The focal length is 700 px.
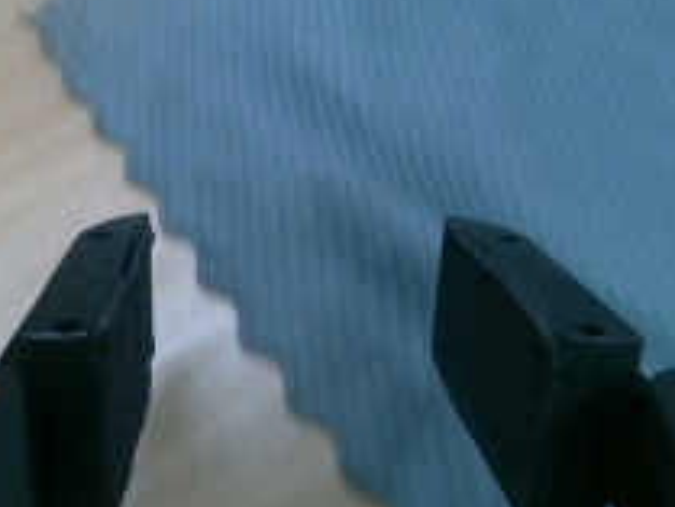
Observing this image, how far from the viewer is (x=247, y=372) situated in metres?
0.116

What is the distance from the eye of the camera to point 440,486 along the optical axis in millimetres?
111

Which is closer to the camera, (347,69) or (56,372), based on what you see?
(56,372)

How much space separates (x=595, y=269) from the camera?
0.133 m

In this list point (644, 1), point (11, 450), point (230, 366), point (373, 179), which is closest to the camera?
point (11, 450)

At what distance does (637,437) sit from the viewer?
71 millimetres

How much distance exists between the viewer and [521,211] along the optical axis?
0.137m

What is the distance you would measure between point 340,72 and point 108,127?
5.0cm

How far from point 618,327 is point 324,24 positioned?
0.344 ft

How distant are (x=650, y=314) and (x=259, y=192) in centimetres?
7.1

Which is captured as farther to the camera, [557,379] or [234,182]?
[234,182]

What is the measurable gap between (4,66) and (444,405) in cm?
11.3

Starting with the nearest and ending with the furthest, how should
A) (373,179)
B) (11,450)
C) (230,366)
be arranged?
(11,450) < (230,366) < (373,179)

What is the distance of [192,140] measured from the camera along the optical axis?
0.138 meters

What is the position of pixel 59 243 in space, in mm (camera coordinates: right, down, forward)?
(-51, -2, 123)

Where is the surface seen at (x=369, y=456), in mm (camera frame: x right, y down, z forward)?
(5, 32, 112)

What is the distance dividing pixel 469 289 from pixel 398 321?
0.034 metres

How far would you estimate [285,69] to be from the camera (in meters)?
0.149

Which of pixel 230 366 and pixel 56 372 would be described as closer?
pixel 56 372

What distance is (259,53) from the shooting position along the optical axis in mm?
150

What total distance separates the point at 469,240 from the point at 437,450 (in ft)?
0.126

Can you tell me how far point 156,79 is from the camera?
0.473 ft

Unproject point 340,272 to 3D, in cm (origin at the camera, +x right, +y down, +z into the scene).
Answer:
(0.0, 0.3, 12.7)
